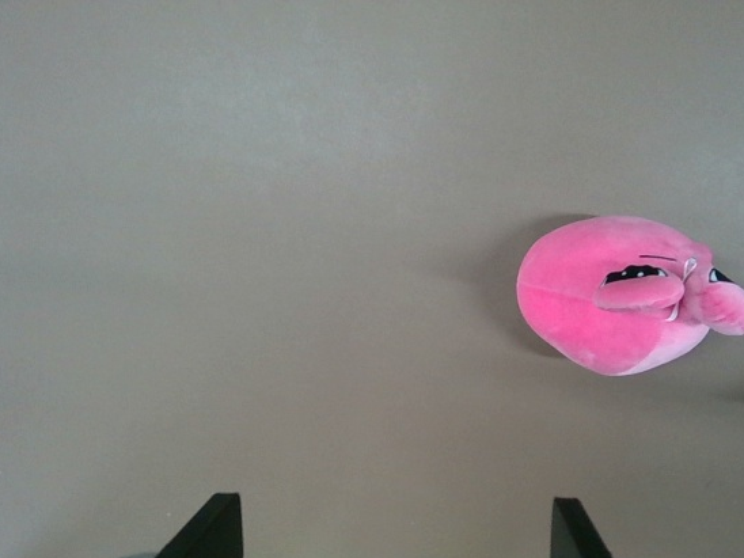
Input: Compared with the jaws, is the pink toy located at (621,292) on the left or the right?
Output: right
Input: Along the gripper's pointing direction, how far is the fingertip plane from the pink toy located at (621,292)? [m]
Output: 0.239 metres
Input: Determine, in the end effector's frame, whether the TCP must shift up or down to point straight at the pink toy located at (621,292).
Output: up
